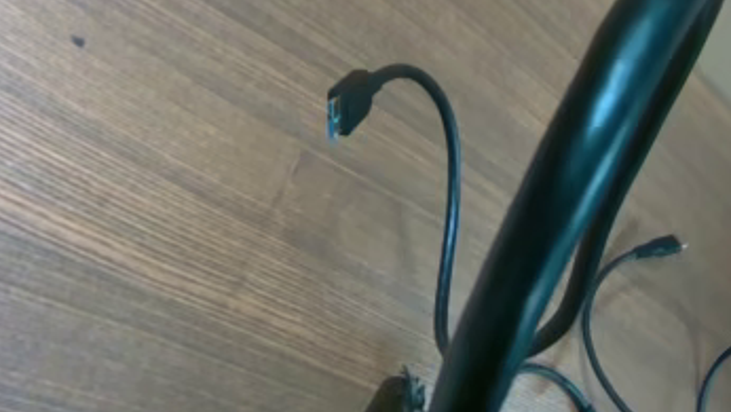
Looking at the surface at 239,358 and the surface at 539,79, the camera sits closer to the surface at 239,358.
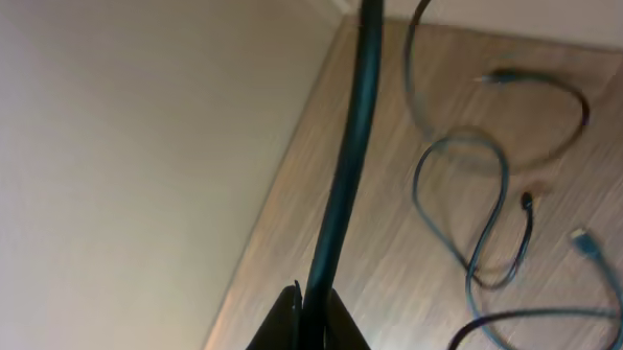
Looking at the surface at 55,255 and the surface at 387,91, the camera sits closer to the surface at 55,255.
